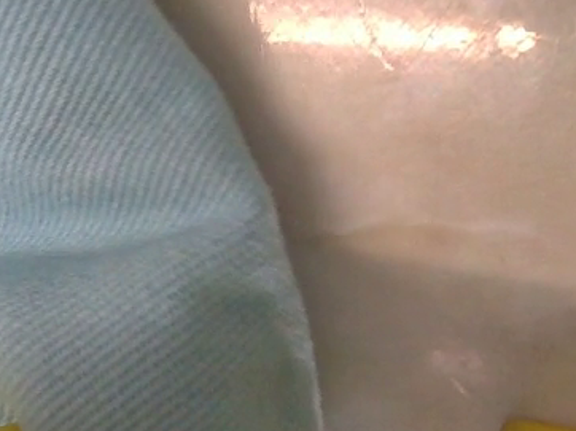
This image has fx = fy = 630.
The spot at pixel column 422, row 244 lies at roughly 89mm from the camera.
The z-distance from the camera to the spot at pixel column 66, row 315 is 86mm.
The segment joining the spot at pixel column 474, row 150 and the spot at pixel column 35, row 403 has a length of 67mm.
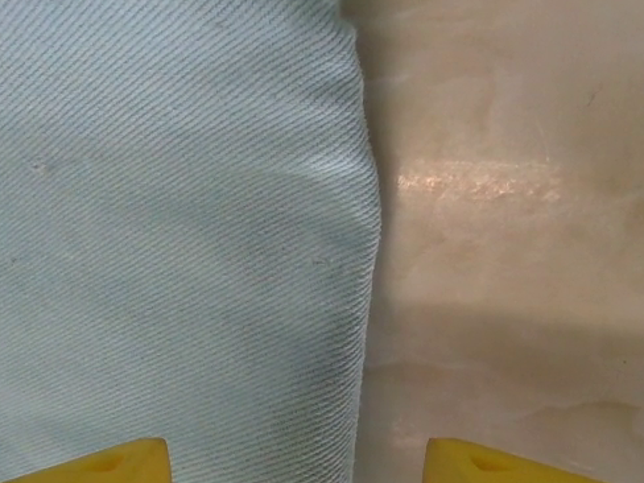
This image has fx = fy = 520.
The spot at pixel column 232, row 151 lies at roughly 114mm from the camera.
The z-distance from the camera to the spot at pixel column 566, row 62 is 98mm.
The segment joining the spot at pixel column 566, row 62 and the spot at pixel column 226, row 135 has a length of 68mm.
